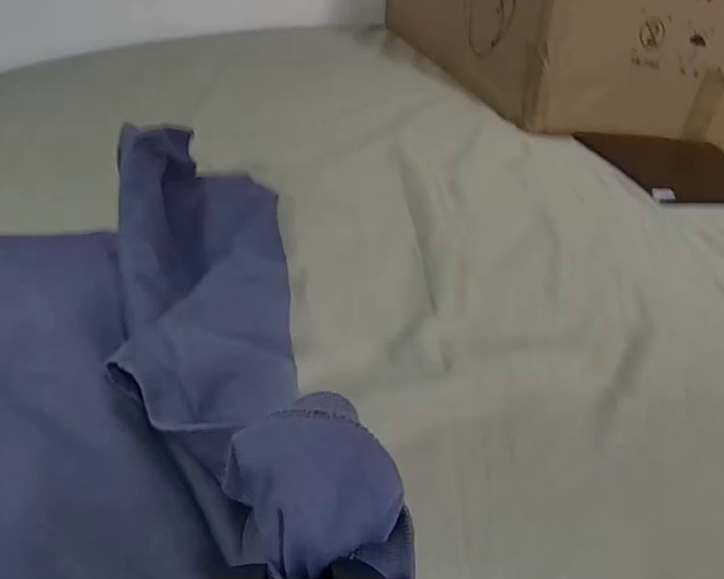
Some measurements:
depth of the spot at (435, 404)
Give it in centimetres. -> The spot at (435, 404) lies at roughly 27.8 centimetres from the camera.
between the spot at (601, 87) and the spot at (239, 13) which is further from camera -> Between the spot at (601, 87) and the spot at (239, 13), the object deeper in the scene is the spot at (239, 13).
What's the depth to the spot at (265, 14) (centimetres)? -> The spot at (265, 14) lies at roughly 98.1 centimetres from the camera.
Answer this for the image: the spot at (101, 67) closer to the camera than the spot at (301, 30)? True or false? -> true
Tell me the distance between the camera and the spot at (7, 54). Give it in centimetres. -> In camera coordinates, the spot at (7, 54) has a depth of 85.8 centimetres.
